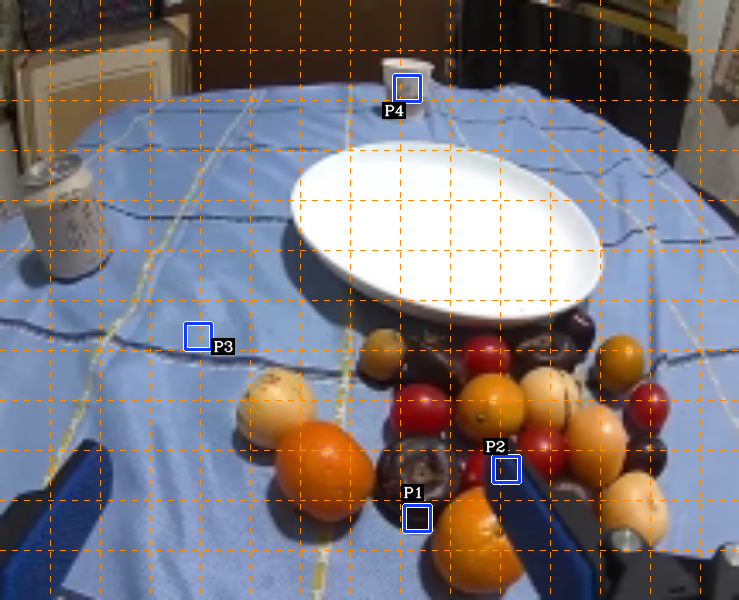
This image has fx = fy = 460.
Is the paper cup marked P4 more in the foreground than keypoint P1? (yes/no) No
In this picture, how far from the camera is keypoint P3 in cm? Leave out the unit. 27.8
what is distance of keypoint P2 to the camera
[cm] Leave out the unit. 10.0
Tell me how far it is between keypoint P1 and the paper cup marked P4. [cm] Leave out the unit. 55.2
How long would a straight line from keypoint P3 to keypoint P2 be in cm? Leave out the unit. 22.9
